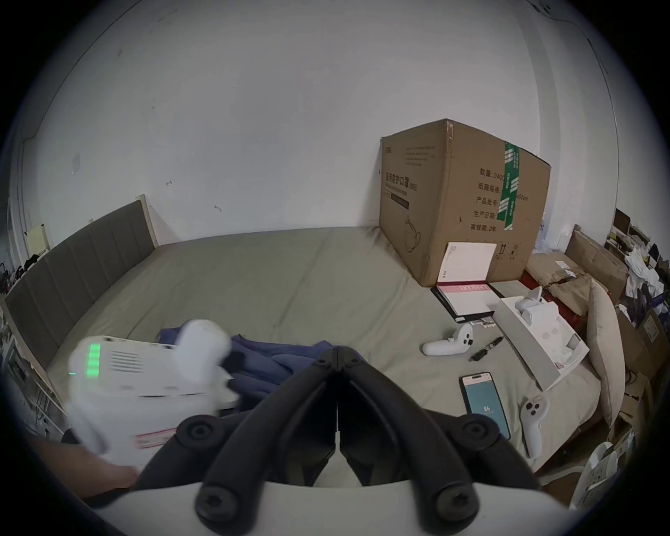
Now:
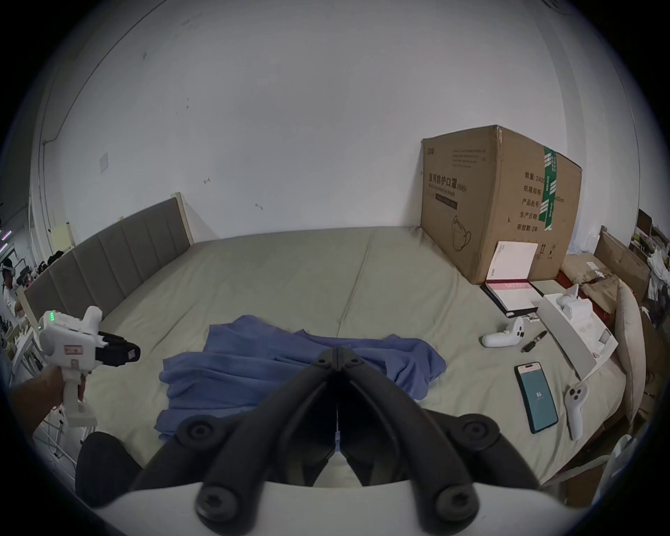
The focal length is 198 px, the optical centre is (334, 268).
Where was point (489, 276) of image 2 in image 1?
[440, 279]
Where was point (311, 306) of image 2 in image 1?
[252, 311]
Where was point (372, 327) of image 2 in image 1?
[305, 332]
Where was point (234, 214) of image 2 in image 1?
[195, 216]
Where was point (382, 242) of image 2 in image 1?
[335, 243]
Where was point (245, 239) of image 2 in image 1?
[205, 241]
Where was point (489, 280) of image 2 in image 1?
[440, 283]
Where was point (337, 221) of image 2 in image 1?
[294, 222]
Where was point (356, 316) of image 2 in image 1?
[292, 321]
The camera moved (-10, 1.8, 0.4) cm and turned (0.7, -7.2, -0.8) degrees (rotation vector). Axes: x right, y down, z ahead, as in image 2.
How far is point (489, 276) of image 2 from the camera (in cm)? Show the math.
In image 1: (440, 279)
Lens distortion: too large to triangulate
Depth ≈ 52.4 cm
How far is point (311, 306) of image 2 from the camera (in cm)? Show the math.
In image 1: (252, 311)
Lens distortion: too large to triangulate
Depth ≈ 52.1 cm
